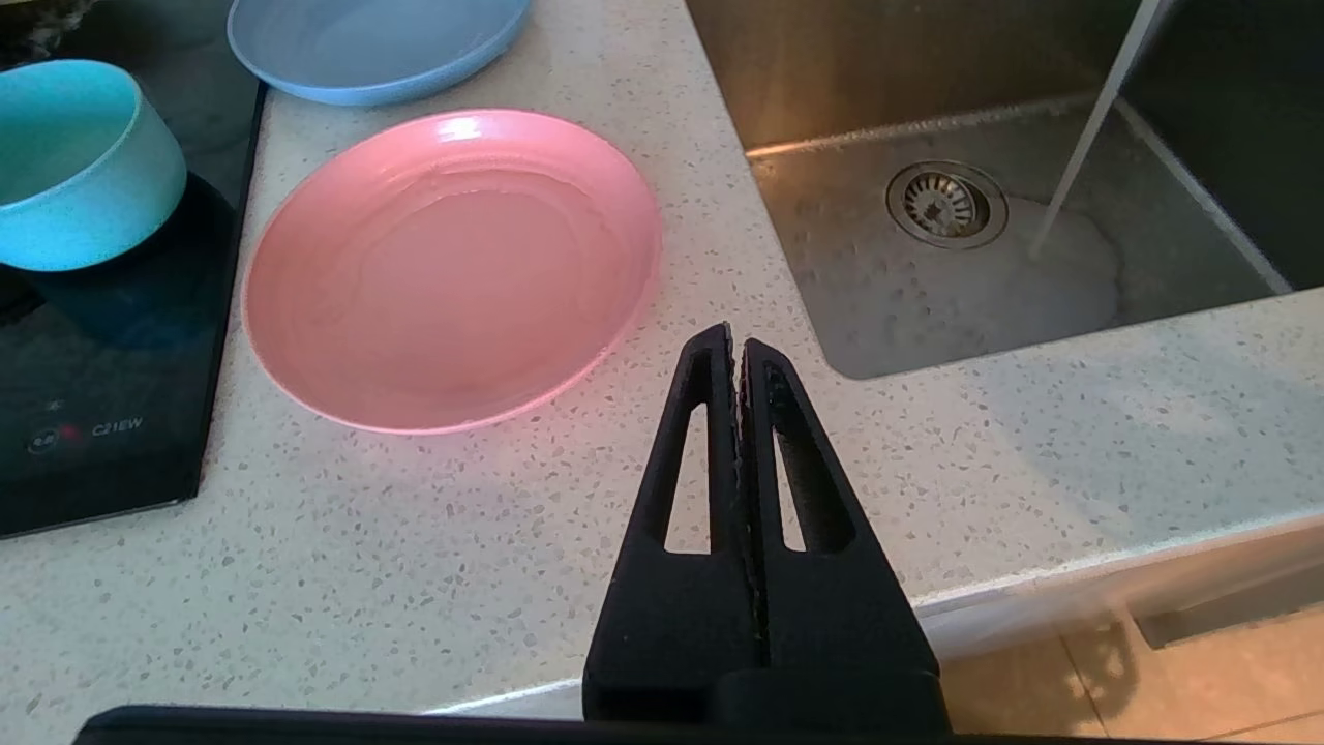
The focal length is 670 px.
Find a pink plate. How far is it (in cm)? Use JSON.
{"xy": [452, 267], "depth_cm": 36.9}
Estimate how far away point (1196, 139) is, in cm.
65.3
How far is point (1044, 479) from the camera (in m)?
0.284
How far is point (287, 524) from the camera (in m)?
0.285
